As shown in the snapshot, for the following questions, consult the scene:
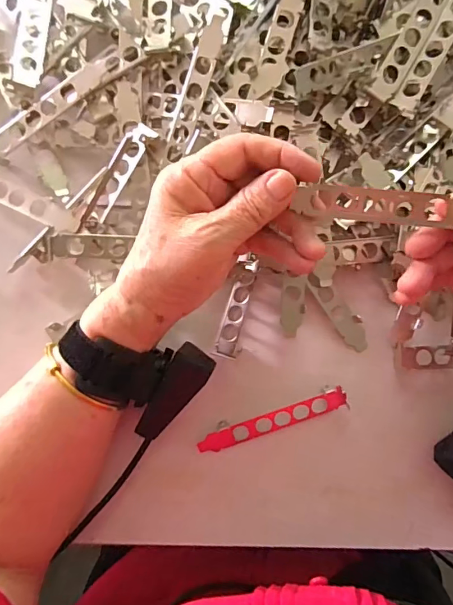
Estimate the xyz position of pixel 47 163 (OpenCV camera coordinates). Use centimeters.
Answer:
(-14.2, -11.0, 37.1)

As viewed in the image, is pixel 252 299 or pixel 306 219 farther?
pixel 252 299

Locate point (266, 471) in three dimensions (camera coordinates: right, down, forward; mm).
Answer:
(33, 136, 342)

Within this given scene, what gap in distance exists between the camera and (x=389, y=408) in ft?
1.111

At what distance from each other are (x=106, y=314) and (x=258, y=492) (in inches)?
7.36

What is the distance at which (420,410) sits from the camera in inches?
13.21

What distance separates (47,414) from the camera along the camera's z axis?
0.281m

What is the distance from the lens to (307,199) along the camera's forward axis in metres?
0.267

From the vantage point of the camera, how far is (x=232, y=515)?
345mm

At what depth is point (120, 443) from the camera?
0.328m

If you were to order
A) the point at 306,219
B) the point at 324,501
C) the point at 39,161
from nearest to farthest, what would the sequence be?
the point at 306,219
the point at 324,501
the point at 39,161

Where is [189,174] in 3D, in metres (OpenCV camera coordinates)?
(-0.020, -0.073, 0.261)

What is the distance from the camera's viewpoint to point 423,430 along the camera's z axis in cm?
33.3

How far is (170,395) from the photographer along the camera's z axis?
0.316 m

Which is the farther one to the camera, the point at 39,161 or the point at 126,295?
the point at 39,161

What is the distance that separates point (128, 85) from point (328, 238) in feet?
0.626

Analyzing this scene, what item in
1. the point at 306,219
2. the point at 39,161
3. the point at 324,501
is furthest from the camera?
the point at 39,161

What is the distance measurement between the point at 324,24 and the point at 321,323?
225 mm

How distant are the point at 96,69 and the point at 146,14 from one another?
0.055m

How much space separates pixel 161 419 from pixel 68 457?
6.5 centimetres

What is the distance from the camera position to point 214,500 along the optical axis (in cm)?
34.6

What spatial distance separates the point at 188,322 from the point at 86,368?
99 mm

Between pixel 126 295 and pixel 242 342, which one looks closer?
pixel 126 295
